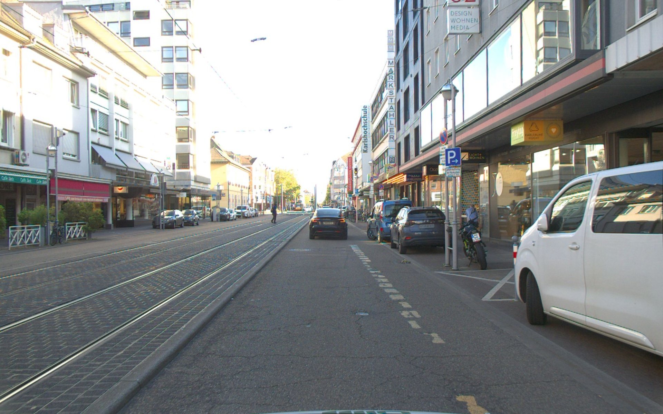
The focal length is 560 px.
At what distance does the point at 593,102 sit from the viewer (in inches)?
466

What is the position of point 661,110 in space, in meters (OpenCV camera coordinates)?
(6.32, -1.73, 10.86)

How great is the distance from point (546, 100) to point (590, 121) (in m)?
2.29

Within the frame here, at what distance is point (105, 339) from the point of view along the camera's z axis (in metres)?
6.36

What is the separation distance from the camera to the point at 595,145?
14.7 metres

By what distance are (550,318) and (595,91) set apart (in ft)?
17.3

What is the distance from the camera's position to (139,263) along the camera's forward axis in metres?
15.2

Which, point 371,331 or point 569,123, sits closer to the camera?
point 371,331

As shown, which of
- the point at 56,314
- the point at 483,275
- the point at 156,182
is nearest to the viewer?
the point at 56,314

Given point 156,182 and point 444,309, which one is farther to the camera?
point 156,182

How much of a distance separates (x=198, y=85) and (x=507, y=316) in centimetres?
7001

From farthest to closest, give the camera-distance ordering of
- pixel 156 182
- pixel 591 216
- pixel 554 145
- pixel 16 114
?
pixel 156 182, pixel 16 114, pixel 554 145, pixel 591 216

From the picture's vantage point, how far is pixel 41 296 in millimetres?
9485

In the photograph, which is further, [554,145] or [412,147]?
[412,147]

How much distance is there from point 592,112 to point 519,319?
7.42 m

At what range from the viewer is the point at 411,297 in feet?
31.7

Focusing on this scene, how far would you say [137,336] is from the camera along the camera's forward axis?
6.37m

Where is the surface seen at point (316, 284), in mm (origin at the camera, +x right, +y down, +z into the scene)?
(-414, 1557, 11197)

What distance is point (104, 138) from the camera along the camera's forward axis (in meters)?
42.6

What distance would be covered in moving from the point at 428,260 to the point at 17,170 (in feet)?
69.5

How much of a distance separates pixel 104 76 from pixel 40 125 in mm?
11401

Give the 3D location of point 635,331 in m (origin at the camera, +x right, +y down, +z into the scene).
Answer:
(2.75, 1.12, 5.13)

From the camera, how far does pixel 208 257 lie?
16.8 metres
